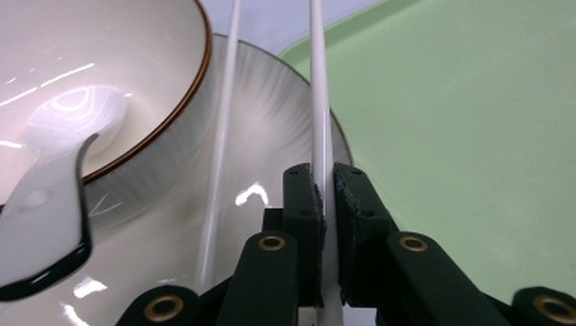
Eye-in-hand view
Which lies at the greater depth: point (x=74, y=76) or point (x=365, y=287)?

point (x=74, y=76)

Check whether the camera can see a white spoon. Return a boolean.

true

